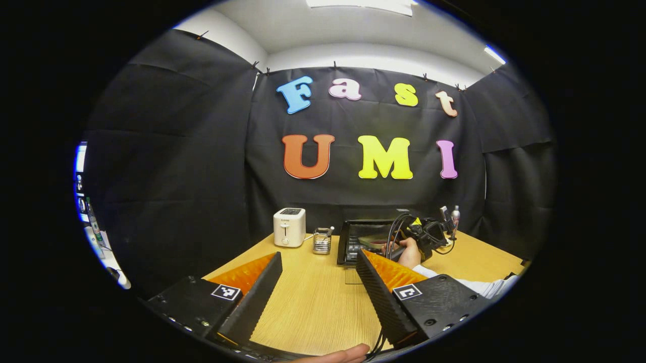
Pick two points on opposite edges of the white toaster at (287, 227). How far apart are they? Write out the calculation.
Real size ≈ 12.6 cm
Edges: (273, 227), (305, 227)
Size in pixels = 305 − 273 = 32 px
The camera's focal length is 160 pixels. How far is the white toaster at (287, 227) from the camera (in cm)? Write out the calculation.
Distance = focal length × real size ÷ size in pixels = 160 × 12.6 ÷ 32 = 63.0 cm
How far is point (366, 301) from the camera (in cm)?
28.0
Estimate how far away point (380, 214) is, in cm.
83.3
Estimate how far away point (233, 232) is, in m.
0.782
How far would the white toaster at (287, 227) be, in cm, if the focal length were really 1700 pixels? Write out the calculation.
Distance = focal length × real size ÷ size in pixels = 1700 × 12.6 ÷ 32 = 669.4 cm
